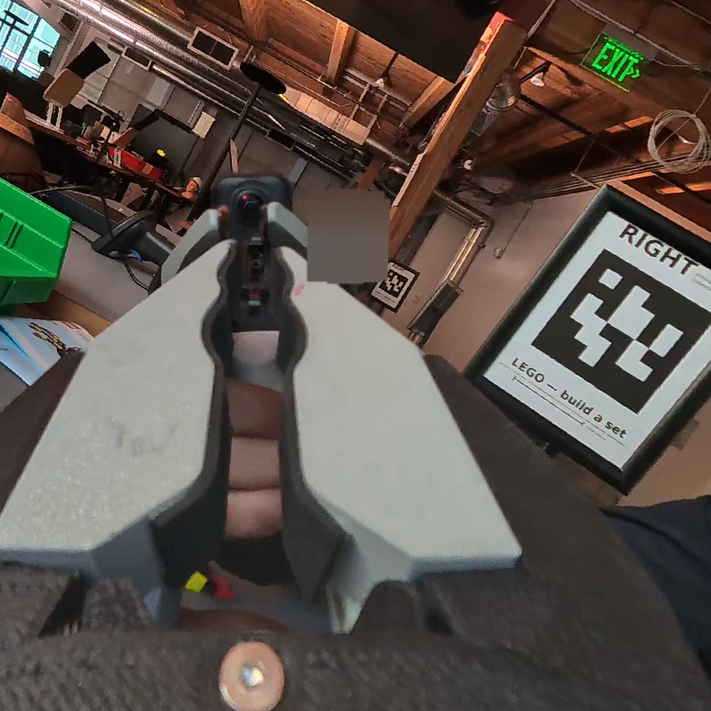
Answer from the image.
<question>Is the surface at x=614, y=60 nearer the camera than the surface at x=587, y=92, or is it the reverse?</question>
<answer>The surface at x=614, y=60</answer>
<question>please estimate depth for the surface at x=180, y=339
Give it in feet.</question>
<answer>0.3 ft</answer>
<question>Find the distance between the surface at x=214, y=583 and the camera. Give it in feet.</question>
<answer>1.0 ft</answer>
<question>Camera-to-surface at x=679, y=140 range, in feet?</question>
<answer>13.7 ft</answer>
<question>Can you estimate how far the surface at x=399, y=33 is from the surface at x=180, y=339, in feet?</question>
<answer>14.5 ft</answer>
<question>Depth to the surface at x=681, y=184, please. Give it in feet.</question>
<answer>16.1 ft</answer>
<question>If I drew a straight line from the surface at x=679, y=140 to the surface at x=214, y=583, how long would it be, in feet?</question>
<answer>15.8 ft</answer>
